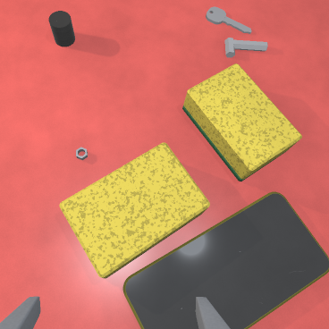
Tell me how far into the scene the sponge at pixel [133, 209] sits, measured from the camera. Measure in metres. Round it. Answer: 0.24 metres
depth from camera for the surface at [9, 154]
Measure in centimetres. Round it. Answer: 28 centimetres
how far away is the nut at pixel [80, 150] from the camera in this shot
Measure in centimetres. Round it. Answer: 29 centimetres
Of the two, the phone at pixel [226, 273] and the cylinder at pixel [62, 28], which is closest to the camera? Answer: the phone
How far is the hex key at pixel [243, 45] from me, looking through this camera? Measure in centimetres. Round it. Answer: 34 centimetres
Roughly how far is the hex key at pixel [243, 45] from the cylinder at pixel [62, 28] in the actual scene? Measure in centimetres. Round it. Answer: 18 centimetres
